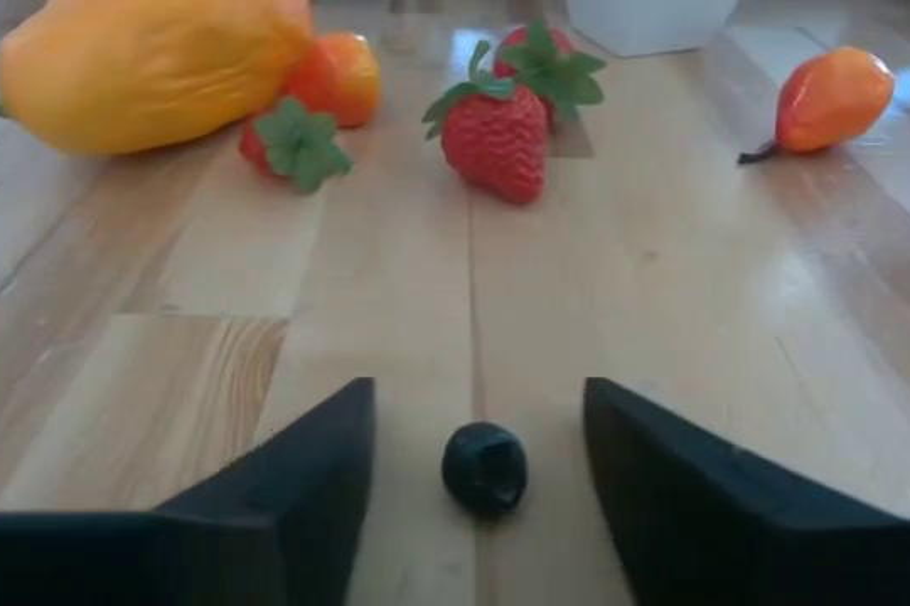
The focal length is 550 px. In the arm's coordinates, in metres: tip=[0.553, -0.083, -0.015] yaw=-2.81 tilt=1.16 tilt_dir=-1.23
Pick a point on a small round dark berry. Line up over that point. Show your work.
Small round dark berry: at (482, 468)
Spot straight below the gripper: (487, 419)
Error right in the image ≈ -0.002 m
Error up in the image ≈ -0.015 m
Image right, in the arm's axes = (cos(yaw), sin(yaw)) = (cos(-2.81), sin(-2.81)) = (-0.946, -0.326)
Image up, in the arm's axes = (-sin(yaw), cos(yaw)) = (0.326, -0.946)
Move = error right × image right + error up × image up = -0.002 × (-0.946, -0.326) + (-0.015) × (0.326, -0.946) = (-0.003, 0.015) m
New position = tip + move = (0.553, -0.083) + (-0.003, 0.015) = (0.550, -0.068) m
Distance to move = √((-0.003)² + 0.015²) = 0.015 m
Already lined up (within 0.02 m)? 0.015 < 0.02, so yes
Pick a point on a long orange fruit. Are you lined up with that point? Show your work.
Long orange fruit: at (150, 71)
Spot straight below the gripper: (487, 419)
Error right in the image ≈ -0.096 m
Error up in the image ≈ 0.101 m
Image right, in the arm's axes = (cos(yaw), sin(yaw)) = (cos(-2.81), sin(-2.81)) = (-0.946, -0.326)
Image up, in the arm's axes = (-sin(yaw), cos(yaw)) = (0.326, -0.946)
Move = error right × image right + error up × image up = -0.096 × (-0.946, -0.326) + 0.101 × (0.326, -0.946) = (0.124, -0.064) m
New position = tip + move = (0.553, -0.083) + (0.124, -0.064) = (0.677, -0.147) m
Distance to move = √(0.124² + (-0.064)²) = 0.140 m
Lined up (within 0.02 m)? 0.140 ≥ 0.02, so no
